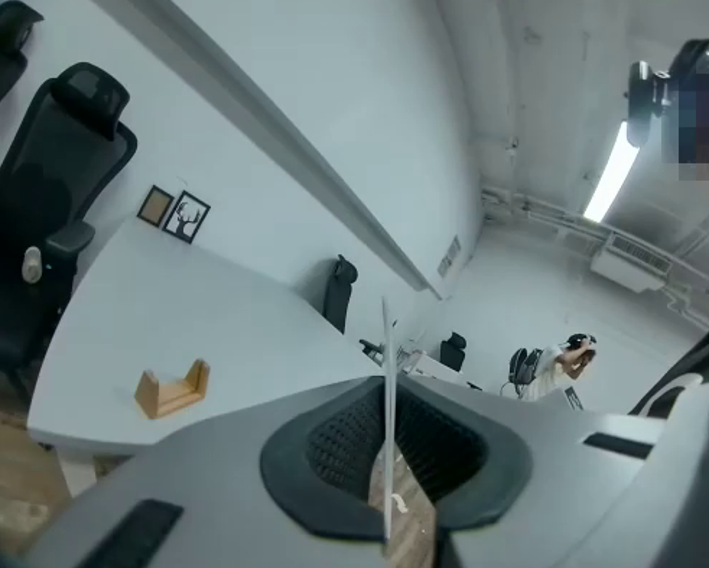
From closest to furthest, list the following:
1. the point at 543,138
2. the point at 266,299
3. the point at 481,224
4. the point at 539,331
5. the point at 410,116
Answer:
the point at 266,299
the point at 410,116
the point at 543,138
the point at 539,331
the point at 481,224

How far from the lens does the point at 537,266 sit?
2487 mm

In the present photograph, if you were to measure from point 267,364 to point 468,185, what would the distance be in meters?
2.667

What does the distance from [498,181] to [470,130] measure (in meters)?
0.824

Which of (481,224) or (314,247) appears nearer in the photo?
(314,247)

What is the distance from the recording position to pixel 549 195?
1922 millimetres

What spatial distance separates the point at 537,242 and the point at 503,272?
0.766 m

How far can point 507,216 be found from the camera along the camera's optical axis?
2.643 m

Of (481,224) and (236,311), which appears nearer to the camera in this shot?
(236,311)

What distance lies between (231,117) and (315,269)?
0.997 metres

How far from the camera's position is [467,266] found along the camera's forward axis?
3.083 metres

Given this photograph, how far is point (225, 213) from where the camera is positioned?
969 mm

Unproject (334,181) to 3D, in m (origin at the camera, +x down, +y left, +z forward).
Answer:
(-0.618, 0.133, 1.248)

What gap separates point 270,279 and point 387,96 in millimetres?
1320

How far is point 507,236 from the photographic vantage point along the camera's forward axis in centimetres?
286.4

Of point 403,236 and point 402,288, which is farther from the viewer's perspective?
point 402,288

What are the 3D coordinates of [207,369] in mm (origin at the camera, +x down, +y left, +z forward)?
(129, 227, 298)

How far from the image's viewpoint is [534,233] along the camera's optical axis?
8.550 feet

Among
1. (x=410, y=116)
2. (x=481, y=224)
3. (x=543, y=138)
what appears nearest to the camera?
(x=410, y=116)

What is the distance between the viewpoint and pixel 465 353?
8.850ft

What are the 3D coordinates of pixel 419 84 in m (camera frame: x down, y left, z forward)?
(-1.405, -0.408, 1.146)

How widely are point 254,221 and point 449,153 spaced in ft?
5.789

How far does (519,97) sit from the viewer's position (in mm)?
1243
